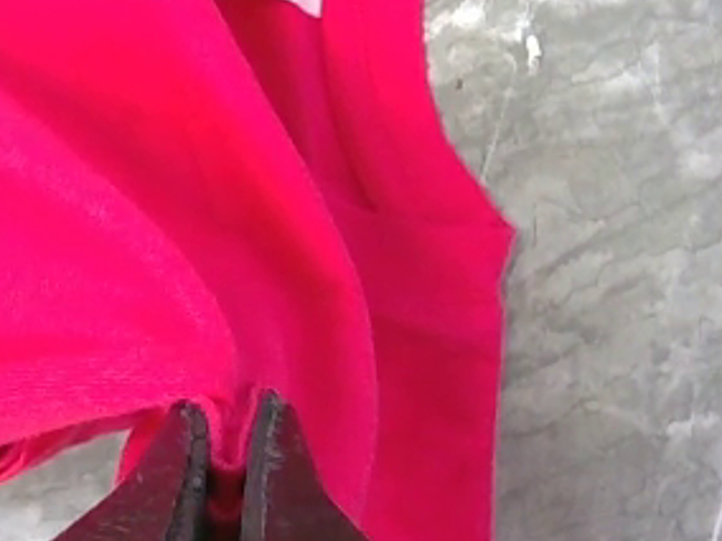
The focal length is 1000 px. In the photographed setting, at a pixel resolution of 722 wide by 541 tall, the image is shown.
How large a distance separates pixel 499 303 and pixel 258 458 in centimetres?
15.7

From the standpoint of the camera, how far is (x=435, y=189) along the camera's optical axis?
0.265 metres

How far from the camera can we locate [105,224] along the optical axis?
22.4cm

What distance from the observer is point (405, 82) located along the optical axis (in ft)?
0.876

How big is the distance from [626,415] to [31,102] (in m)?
0.172

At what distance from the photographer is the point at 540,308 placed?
26.9 centimetres

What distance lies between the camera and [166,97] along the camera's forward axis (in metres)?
0.242

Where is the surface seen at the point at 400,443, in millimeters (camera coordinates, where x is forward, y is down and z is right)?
(256, 44, 10)

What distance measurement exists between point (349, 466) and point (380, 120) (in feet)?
0.298

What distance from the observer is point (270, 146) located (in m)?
0.237

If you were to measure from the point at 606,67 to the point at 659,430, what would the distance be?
97 mm

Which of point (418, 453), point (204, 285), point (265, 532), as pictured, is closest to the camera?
point (265, 532)

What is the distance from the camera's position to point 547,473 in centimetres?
26.7

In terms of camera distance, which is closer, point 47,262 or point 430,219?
point 47,262

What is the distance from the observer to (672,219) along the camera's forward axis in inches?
10.63

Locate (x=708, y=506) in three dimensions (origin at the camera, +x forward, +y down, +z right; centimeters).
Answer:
(26.6, 6.2, 9.0)

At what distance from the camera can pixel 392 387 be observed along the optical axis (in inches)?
10.10

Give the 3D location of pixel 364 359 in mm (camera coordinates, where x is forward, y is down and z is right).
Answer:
(234, 21, 1)

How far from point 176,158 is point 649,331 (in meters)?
0.131

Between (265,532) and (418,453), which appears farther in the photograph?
(418,453)

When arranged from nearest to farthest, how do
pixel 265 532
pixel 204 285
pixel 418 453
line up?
pixel 265 532, pixel 204 285, pixel 418 453

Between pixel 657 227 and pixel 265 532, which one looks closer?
pixel 265 532

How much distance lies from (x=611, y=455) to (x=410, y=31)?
0.124 meters
